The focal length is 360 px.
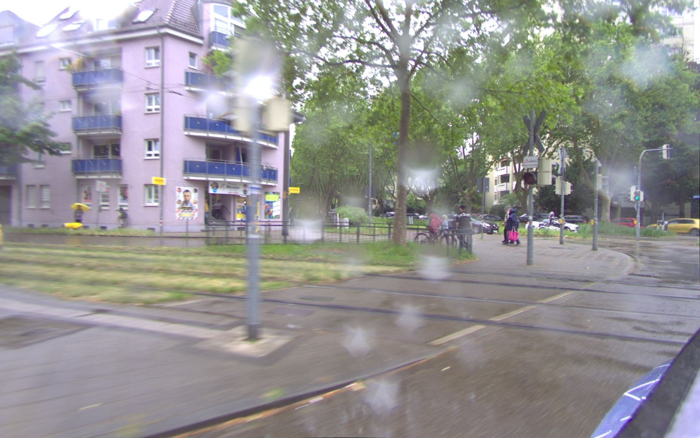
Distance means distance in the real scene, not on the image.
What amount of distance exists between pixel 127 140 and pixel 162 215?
17.5 feet

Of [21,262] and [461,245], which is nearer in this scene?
[21,262]

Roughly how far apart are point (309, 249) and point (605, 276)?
8707 millimetres

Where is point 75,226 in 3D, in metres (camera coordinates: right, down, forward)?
(-15.80, 0.65, 21.20)

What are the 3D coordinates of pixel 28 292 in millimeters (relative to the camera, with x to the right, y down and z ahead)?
(-5603, 1321, 6392)

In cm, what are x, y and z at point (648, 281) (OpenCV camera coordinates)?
(686, 146, 819)

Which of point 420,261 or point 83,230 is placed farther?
point 83,230

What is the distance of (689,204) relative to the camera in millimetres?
50681

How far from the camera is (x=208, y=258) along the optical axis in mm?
11027

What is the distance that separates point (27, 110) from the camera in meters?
21.1

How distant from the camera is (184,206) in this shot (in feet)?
75.6

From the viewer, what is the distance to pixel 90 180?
940 inches

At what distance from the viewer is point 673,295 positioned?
6.79 meters

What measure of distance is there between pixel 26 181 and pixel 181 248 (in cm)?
2056

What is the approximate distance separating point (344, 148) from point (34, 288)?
2949 centimetres

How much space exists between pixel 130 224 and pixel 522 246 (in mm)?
22599

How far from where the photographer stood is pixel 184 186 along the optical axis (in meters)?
23.0

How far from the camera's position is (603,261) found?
1120 cm

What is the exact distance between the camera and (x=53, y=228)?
21.3 m

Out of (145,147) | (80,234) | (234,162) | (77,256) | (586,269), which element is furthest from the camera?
(234,162)

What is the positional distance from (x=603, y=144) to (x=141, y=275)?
126 ft

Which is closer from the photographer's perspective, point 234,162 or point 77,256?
point 77,256

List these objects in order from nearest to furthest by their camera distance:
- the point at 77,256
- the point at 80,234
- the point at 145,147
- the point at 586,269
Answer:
the point at 586,269 → the point at 77,256 → the point at 80,234 → the point at 145,147
